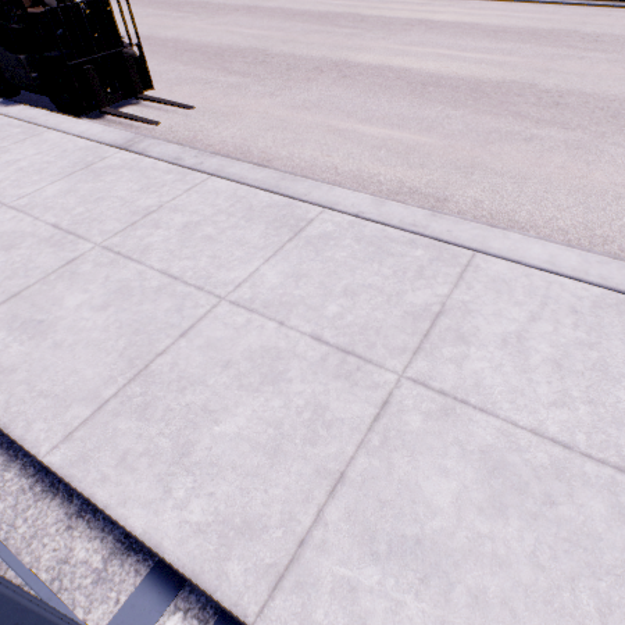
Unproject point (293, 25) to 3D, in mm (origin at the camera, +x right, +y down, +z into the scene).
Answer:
(-411, -6607, 9873)

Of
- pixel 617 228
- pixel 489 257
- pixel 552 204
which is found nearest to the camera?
pixel 489 257

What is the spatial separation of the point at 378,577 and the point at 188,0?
15795mm

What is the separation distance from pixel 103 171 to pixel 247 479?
141 inches

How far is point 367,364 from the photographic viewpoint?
7.97 feet

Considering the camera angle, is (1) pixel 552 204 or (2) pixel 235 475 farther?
(1) pixel 552 204

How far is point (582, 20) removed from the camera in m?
8.99

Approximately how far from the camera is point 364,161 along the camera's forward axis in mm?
4746

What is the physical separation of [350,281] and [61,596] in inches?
82.8

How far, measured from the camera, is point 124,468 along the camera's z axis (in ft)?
6.95

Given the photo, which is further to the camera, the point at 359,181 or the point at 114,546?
the point at 359,181

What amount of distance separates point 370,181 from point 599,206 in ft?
7.00

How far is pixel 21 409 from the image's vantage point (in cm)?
241

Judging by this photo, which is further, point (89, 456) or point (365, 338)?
point (365, 338)

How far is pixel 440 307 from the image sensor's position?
8.85 feet

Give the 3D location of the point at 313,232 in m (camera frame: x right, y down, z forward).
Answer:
(0.01, -0.62, 3.37)

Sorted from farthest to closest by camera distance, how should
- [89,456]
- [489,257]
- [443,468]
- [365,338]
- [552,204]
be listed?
[552,204]
[489,257]
[365,338]
[89,456]
[443,468]

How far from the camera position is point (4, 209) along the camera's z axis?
12.9 ft

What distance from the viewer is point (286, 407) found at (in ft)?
7.47

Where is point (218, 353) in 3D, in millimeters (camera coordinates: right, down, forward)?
(-522, 222, 2573)

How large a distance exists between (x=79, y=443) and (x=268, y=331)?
3.55ft

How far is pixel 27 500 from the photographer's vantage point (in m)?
2.21

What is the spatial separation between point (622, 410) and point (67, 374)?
9.47ft
